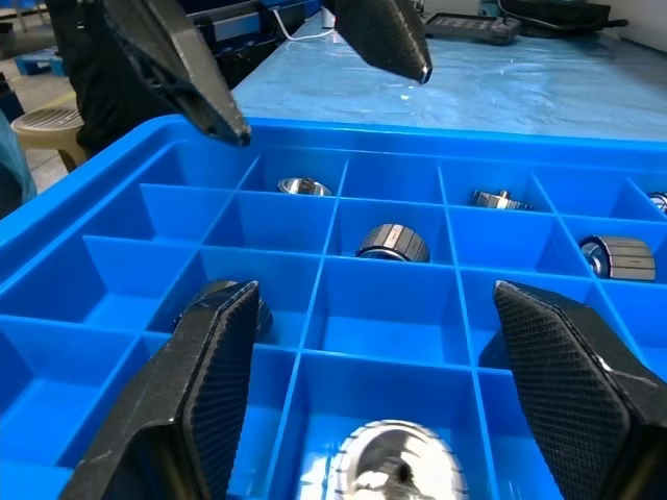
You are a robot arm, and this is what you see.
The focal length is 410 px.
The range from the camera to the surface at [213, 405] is 0.07 m.
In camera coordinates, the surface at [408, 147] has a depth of 0.23 m.
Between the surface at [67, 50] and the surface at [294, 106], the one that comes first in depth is the surface at [294, 106].
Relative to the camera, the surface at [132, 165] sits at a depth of 0.22 m.
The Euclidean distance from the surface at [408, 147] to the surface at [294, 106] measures 0.25 m.
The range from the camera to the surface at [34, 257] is 0.16 m.
